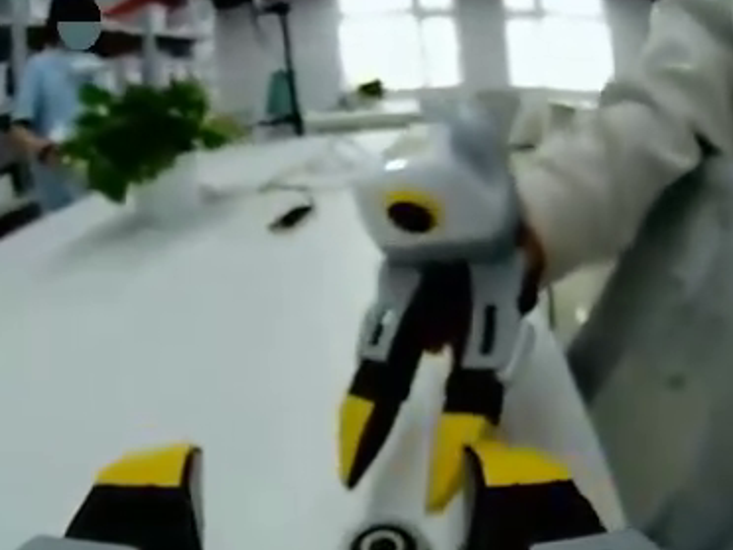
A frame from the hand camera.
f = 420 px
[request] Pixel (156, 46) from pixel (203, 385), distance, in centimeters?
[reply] It's about 386.4cm.
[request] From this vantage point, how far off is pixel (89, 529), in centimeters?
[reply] Pixel (89, 529) sits about 6.1cm away.
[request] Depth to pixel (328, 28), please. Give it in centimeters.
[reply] Estimated at 437.4cm.
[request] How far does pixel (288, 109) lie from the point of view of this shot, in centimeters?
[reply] It's roughly 195.8cm from the lens.
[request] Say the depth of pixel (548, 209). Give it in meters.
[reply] It's about 0.257m away.
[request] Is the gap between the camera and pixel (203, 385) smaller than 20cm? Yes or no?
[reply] no
